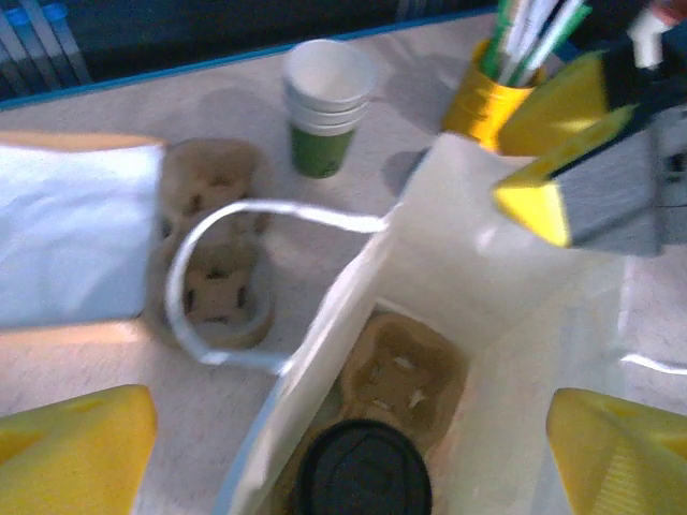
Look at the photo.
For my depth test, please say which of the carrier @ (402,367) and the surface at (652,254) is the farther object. the carrier @ (402,367)
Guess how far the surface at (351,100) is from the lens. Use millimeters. about 396 mm
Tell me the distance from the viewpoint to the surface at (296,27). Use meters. about 0.637 m
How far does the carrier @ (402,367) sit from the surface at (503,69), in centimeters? about 39.6 cm
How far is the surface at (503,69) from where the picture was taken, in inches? about 20.8 in
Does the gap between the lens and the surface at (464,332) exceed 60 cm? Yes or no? no
